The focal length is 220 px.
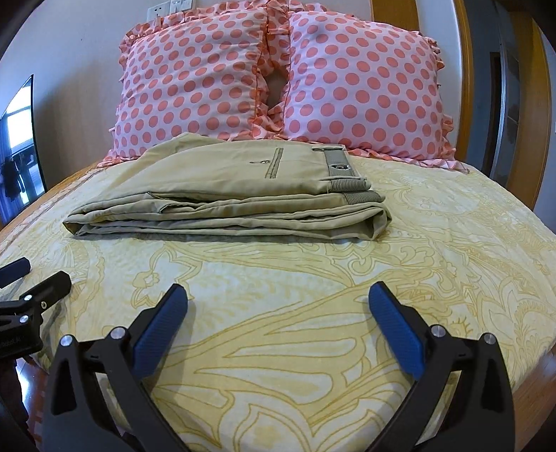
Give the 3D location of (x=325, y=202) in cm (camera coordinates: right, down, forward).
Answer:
(3.8, -1.9, 16.9)

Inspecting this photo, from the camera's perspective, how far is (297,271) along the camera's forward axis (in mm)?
132

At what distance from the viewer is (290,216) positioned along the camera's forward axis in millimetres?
163

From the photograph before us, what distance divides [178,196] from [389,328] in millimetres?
172

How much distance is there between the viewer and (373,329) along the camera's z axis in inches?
3.72

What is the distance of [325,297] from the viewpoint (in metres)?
0.115

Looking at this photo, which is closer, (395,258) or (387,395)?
(387,395)

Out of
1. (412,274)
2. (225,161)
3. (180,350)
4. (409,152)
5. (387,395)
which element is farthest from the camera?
(409,152)

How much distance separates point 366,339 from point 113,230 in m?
0.217

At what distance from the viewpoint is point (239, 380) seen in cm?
7.5

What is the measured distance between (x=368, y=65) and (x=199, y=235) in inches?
17.58

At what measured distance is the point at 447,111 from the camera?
48.7 cm

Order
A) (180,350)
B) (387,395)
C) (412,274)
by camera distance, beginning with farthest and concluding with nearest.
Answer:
(412,274) > (180,350) > (387,395)

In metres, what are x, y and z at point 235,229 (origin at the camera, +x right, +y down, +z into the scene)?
(-0.032, 0.003, 0.161)

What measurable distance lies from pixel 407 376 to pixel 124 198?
236mm

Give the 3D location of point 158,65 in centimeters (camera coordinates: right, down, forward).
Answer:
(-30.1, -40.3, 37.3)

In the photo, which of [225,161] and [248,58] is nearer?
[225,161]

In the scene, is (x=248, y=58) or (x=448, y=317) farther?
(x=248, y=58)

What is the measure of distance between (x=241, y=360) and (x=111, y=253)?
0.142m

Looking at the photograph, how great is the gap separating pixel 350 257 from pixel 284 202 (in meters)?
0.064

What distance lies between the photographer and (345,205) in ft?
0.558

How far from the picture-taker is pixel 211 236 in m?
0.165

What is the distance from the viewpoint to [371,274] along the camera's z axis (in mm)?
126
